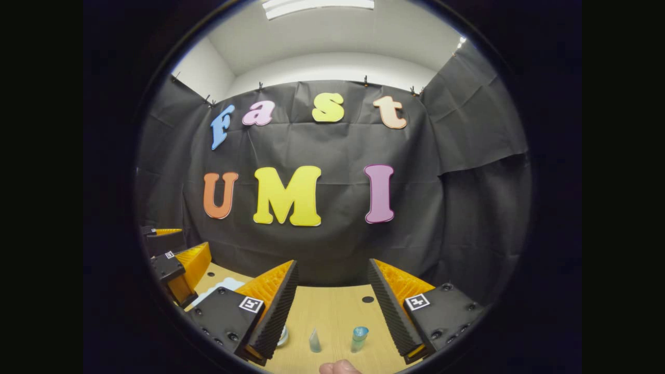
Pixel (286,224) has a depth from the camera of 886 mm.
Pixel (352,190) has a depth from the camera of 872 mm.
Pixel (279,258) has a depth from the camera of 891 mm.
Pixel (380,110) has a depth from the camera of 898 mm.
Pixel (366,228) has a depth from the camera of 871 mm.
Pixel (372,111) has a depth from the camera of 904 mm.
